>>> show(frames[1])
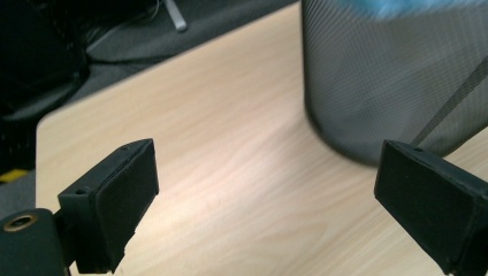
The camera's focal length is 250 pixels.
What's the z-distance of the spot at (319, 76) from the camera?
Roughly 0.23 m.
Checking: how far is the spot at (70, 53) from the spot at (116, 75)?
Roughly 0.25 m.
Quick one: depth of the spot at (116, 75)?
Roughly 1.49 m.
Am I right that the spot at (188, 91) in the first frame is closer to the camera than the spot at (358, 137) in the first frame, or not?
No.
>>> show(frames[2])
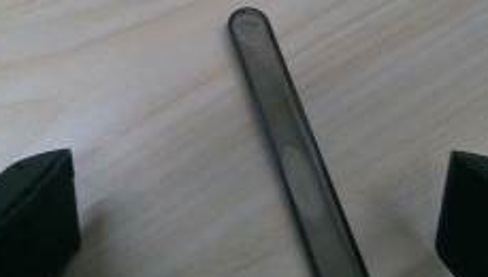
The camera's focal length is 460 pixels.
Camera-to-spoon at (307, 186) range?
Roughly 0.11 m.
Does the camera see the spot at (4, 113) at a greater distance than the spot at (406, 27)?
No.
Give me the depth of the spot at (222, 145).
Roughly 0.11 m.
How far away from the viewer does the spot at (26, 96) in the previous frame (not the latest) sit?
Roughly 1.40 m.
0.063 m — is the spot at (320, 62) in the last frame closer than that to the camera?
No.
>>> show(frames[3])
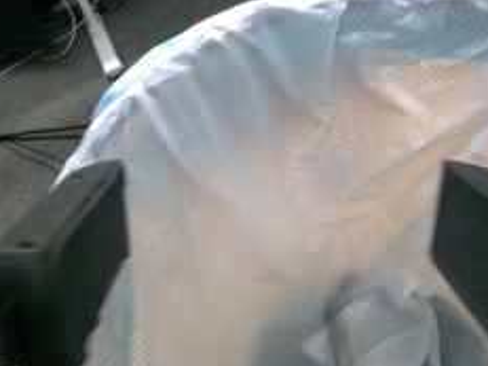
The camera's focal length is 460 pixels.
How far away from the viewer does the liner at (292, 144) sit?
Roughly 0.26 m.
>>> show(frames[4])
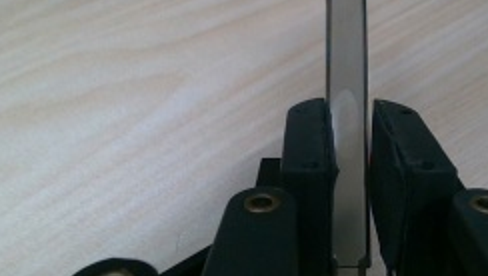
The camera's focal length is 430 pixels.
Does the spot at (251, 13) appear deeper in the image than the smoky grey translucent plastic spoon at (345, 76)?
Yes.
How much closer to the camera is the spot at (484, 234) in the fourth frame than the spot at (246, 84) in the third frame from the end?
0.06 m.
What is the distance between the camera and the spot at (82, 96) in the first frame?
Roughly 1.42 m.
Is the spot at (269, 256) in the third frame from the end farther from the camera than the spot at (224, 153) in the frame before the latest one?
No.
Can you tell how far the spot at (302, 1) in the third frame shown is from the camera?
Roughly 0.21 m.
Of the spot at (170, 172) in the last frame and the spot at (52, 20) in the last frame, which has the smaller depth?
The spot at (170, 172) in the last frame.
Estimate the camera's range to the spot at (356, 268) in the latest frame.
Roughly 0.08 m.
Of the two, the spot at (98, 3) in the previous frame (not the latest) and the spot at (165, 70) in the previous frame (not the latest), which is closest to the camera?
The spot at (165, 70) in the previous frame (not the latest).
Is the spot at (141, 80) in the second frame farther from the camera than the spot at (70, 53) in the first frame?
No.
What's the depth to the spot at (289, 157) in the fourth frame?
Roughly 0.08 m.
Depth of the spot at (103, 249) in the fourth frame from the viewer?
Roughly 0.13 m.
